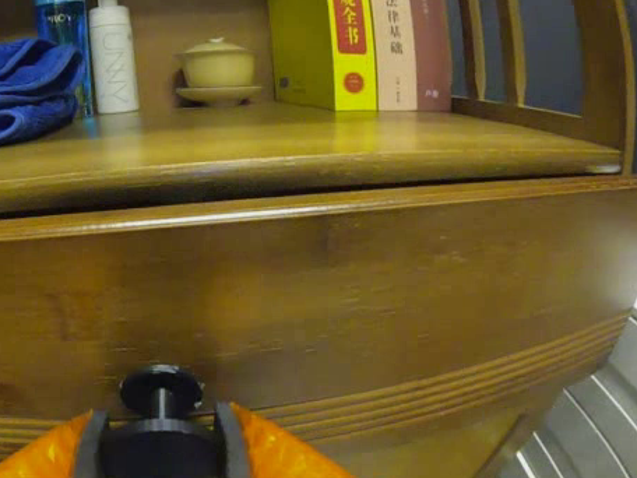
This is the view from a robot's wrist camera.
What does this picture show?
A gripper with orange fingers is at the knob of a wooden drawer, below a shelf holding books, bottles, a lidded cup on a saucer and a blue cloth.
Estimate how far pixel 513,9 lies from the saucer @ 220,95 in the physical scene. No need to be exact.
Looks like 284 millimetres.
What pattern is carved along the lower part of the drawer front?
It has several parallel horizontal grooves.
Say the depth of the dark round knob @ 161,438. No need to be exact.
Estimated at 114 millimetres.
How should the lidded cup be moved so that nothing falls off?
Keep it level and lift it gently by the saucer.
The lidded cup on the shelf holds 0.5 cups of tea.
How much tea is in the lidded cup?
The lidded cup holds 0.5 cups of tea.
